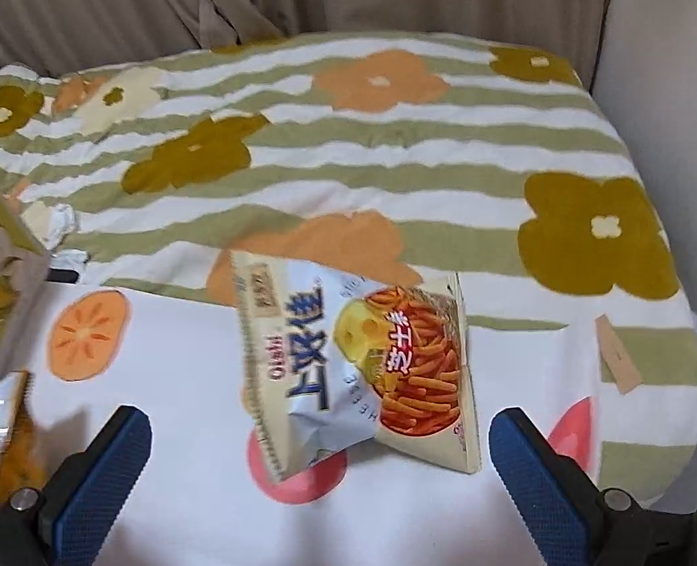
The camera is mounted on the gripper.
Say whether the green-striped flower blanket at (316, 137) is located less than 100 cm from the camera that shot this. yep
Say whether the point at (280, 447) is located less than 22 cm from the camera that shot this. yep
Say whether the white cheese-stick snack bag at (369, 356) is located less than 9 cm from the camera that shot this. nope
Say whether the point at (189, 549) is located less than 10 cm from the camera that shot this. nope
